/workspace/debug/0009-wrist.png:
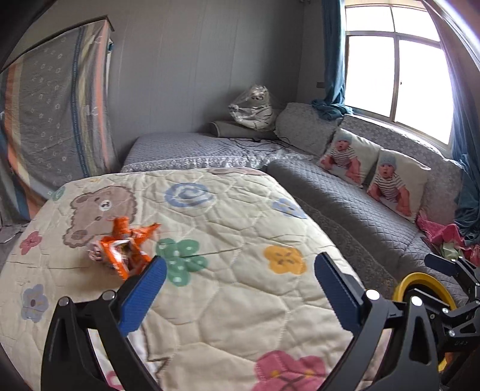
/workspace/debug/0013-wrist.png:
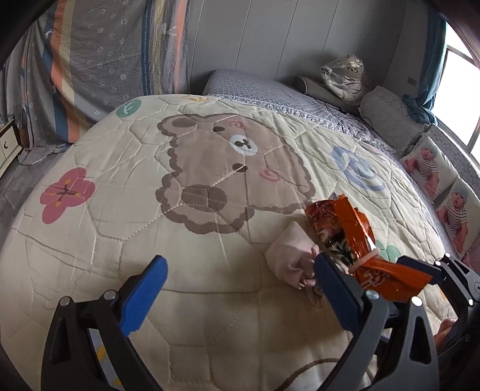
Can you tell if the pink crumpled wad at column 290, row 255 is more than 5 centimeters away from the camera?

yes

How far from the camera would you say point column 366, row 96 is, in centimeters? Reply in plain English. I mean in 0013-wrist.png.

The distance from the camera to point column 366, row 96 is 133.3 centimeters.

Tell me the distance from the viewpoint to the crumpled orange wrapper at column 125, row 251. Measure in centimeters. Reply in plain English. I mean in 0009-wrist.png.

The camera is separated from the crumpled orange wrapper at column 125, row 251 by 21.5 centimeters.

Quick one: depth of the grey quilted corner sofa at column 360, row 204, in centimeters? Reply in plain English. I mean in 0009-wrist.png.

The distance between the camera and the grey quilted corner sofa at column 360, row 204 comes out to 75.8 centimeters.

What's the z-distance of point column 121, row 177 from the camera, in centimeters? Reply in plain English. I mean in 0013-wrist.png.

The camera sees point column 121, row 177 at a depth of 16.2 centimeters.

